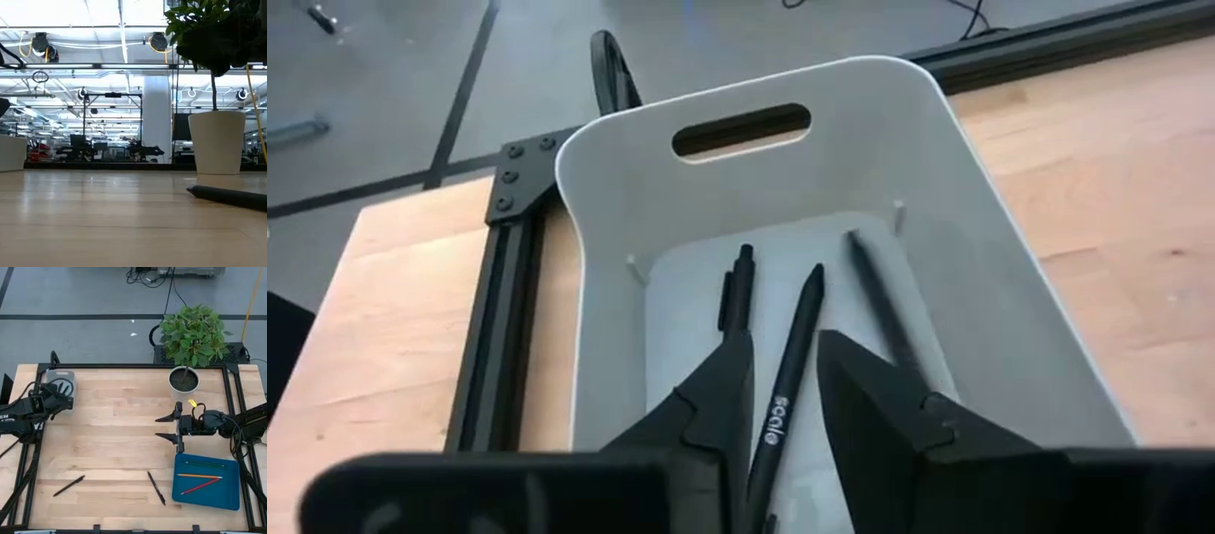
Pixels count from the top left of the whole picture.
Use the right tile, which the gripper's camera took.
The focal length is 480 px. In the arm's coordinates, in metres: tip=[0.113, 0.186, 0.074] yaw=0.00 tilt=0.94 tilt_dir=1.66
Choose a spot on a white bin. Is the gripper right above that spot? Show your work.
White bin: pixel (756, 103)
Spot straight below the gripper: (803, 450)
Error right in the picture ≈ -0.007 m
Error up in the picture ≈ 0.112 m
Picture right, in the arm's axes = (cos(yaw), sin(yaw)) = (cos(0.00), sin(0.00)) = (1.000, 0.000)
Picture up, in the arm's axes = (-sin(yaw), cos(yaw)) = (0.000, 1.000)
Move = error right × picture right + error up × picture up = -0.007 × (1.000, 0.000) + 0.112 × (0.000, 1.000) = (-0.007, 0.112) m
Goal = tip + move = (0.113, 0.186) + (-0.007, 0.112) = (0.106, 0.298) m
Length of the move = √((-0.007)² + 0.112²) = 0.112 m
Lined up (within 0.02 m)? 0.112 ≥ 0.02, so no
